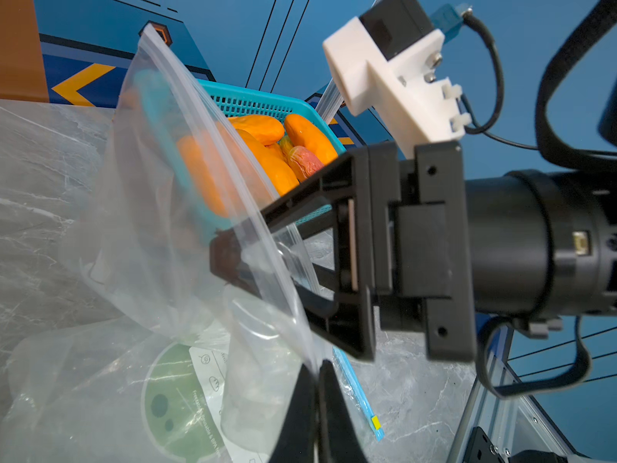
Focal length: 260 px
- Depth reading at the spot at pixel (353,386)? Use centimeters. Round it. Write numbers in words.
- thirty-seven centimetres
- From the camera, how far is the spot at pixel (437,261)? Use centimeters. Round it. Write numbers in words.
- eight centimetres
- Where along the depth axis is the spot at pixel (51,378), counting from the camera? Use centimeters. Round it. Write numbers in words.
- twenty-four centimetres
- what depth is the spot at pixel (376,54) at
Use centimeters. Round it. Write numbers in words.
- twelve centimetres
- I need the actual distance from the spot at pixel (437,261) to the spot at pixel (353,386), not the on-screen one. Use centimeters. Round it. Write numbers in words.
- thirty-five centimetres
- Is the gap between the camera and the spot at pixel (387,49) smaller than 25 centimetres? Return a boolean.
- true
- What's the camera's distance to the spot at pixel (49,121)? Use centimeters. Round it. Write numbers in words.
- thirty-seven centimetres
